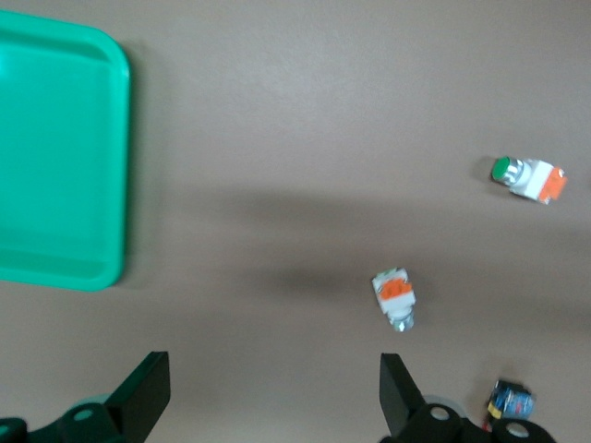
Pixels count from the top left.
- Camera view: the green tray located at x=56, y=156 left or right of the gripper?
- Left.
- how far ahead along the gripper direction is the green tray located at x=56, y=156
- 8.8 inches.
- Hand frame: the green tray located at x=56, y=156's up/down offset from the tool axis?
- Up by 4.6 inches.
